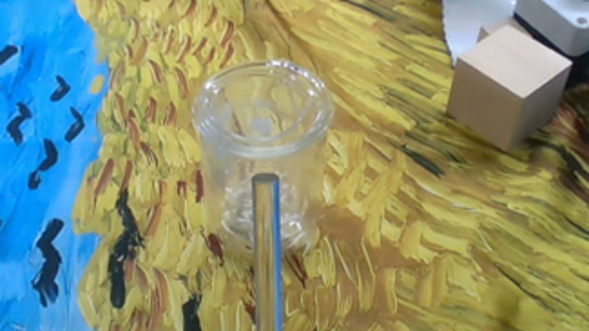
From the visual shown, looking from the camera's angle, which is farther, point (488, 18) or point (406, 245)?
point (488, 18)

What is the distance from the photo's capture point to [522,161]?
607 mm

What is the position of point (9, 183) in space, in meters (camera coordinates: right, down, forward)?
(-0.202, 0.013, 0.580)

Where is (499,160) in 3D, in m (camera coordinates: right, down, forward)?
(0.151, -0.004, 0.608)

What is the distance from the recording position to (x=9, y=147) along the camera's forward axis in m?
0.60

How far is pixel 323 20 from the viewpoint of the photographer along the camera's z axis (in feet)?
2.33

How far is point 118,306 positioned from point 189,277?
48 millimetres

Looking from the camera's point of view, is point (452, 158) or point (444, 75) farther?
point (444, 75)

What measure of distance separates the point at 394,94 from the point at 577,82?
14.7 cm

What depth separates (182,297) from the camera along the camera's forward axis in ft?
1.71

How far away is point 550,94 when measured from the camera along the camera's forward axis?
60.3 centimetres

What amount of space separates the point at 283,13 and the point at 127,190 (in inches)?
9.13

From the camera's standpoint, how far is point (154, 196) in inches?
22.69

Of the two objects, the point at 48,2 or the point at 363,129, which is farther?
the point at 48,2

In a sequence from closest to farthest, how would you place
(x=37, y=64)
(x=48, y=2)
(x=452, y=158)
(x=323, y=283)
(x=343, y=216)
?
(x=323, y=283) < (x=343, y=216) < (x=452, y=158) < (x=37, y=64) < (x=48, y=2)

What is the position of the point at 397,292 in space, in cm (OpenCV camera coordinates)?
(6.6, 8.1, 53.0)

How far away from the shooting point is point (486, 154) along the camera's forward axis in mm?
612

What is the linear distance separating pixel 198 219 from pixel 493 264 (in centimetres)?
20.0

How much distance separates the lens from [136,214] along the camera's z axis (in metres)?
0.56

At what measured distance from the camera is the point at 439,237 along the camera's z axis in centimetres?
55.9

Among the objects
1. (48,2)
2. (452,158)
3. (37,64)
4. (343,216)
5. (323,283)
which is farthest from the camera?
(48,2)

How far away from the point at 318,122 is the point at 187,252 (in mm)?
138

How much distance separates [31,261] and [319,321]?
19.2cm
